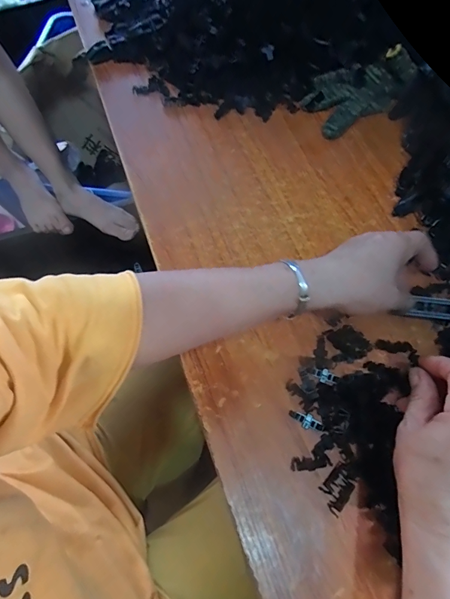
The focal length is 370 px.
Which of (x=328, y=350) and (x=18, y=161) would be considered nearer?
(x=328, y=350)

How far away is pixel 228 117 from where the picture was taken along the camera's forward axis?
51.8 cm

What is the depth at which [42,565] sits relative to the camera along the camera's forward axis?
0.247 meters

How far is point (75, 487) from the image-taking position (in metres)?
0.413

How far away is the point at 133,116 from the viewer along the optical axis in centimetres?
52.4

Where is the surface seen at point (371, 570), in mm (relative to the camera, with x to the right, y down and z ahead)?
(123, 227, 312)

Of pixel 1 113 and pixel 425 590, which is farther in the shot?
pixel 1 113

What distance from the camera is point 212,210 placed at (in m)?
0.456

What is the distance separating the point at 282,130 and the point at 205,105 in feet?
0.383

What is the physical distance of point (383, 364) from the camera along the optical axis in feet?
1.234

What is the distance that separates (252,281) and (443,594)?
23.6cm

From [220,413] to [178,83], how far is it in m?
0.457

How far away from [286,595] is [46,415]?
242mm

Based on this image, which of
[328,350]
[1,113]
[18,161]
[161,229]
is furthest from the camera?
[18,161]

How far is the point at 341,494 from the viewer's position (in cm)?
33.3

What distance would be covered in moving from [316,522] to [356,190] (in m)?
0.370

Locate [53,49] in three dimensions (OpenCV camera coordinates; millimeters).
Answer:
(-468, -684, 1019)

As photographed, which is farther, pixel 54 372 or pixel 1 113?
pixel 1 113

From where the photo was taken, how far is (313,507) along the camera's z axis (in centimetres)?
32.9

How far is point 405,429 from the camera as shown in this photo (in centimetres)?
28.5

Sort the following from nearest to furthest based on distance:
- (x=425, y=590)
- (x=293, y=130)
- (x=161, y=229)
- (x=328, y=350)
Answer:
(x=425, y=590), (x=328, y=350), (x=161, y=229), (x=293, y=130)

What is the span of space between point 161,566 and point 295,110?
588 mm

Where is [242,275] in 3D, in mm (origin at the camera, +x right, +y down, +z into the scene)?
(14, -19, 300)
